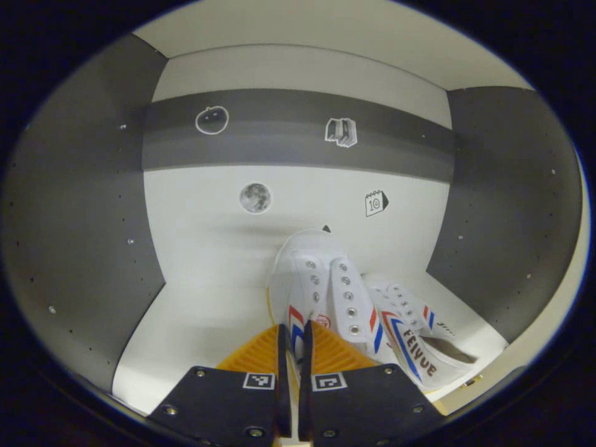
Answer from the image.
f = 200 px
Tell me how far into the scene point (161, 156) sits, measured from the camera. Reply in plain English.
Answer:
Roughly 20 centimeters from the viewpoint.
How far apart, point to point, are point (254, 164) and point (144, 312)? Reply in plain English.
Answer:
Just about 28 centimeters.
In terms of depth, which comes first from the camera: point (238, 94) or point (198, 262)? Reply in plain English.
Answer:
Point (238, 94) is closest.
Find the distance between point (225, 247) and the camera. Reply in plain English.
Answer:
Its depth is about 26 centimeters.
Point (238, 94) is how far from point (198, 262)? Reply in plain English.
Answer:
Around 27 centimeters.
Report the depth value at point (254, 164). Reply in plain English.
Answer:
About 23 centimeters.
